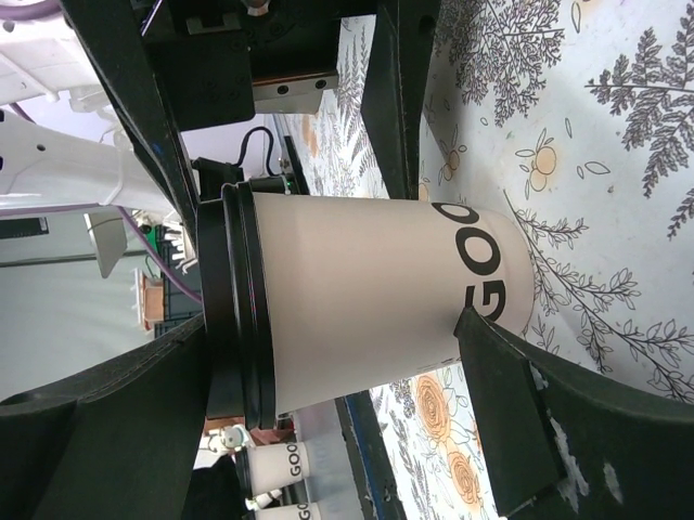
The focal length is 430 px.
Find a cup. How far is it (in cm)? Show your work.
Location: (266, 468)
Edges: (267, 446), (278, 489)
Size in pixels = √((278 − 267)² + (489 − 446)²) = 44 px
Physical size ≈ 7.5 cm
Distance = focal length × physical size / size in pixels = 430 × 7.5 / 44 = 73.3 cm
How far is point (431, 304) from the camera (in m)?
0.142
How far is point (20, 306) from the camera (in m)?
2.768
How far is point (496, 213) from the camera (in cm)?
17.4
